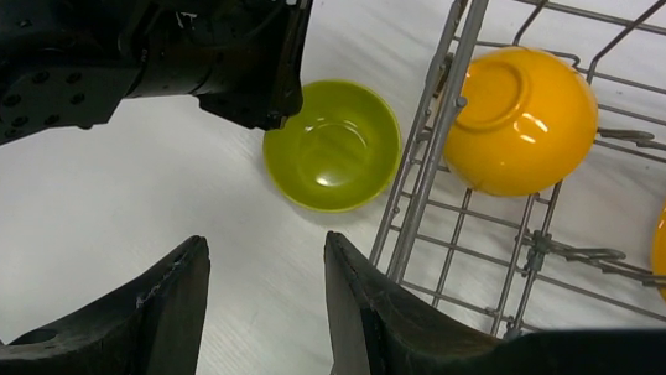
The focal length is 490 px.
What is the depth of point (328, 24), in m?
0.472
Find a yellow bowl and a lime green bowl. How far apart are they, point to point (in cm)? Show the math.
Yellow bowl: pixel (524, 131), depth ≈ 30.9 cm
Lime green bowl: pixel (332, 160), depth ≈ 44.0 cm
Offset across the image ≈ 11.0 cm
Depth offset = 44.0 - 30.9 = 13.1 cm
Straight-line distance = √(offset across the image² + depth offset²) = √(11.0² + 13.1²) = 17.1 cm
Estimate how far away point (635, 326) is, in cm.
38.3
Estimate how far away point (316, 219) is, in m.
0.439
